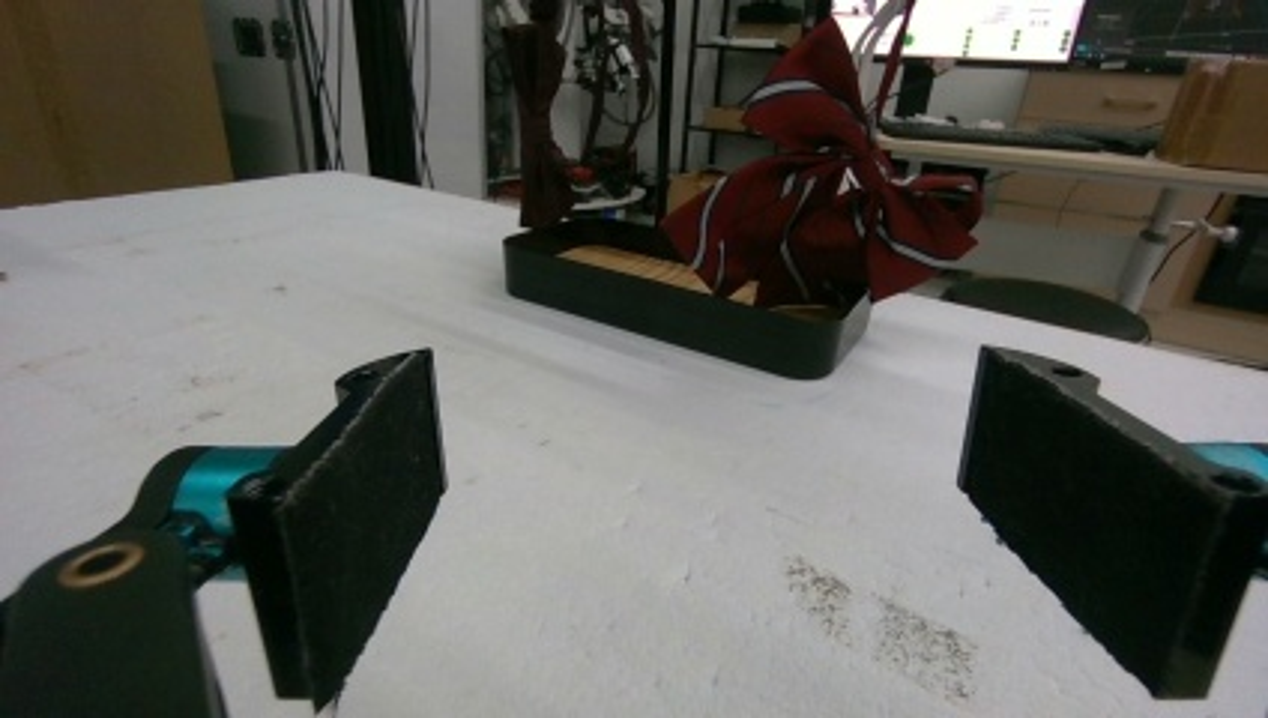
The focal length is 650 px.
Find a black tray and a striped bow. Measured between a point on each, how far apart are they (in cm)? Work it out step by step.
Black tray: pixel (791, 345), depth ~ 29.4 cm
Striped bow: pixel (811, 225), depth ~ 30.7 cm
Gap across the image ~ 5.8 cm
Depth gap = 30.7 - 29.4 = 1.3 cm
Straight-line distance = sqrt(gap across the image**2 + depth gap**2) = sqrt(5.8**2 + 1.3**2) = 5.9 cm
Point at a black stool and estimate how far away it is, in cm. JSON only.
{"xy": [1045, 303], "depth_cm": 109.9}
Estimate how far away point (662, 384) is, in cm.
28.9
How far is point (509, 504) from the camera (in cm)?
20.8
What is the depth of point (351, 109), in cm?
150.5
